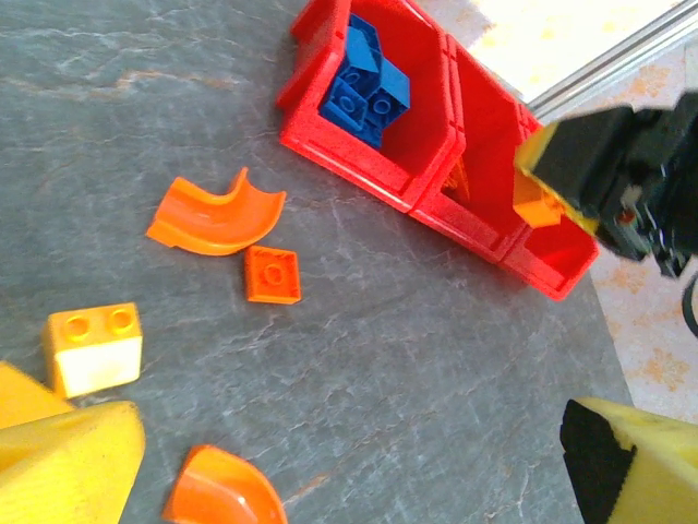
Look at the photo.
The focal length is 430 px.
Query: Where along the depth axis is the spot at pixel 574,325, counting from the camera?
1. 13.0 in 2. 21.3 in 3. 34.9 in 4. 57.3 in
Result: 2
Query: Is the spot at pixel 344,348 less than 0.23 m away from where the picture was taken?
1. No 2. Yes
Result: 1
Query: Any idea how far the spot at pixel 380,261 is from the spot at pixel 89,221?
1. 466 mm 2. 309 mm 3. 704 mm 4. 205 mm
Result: 4
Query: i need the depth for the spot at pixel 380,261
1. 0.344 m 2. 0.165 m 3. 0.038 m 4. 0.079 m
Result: 1
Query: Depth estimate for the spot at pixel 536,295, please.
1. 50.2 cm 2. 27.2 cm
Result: 1
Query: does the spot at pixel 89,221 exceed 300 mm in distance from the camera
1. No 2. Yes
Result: 1
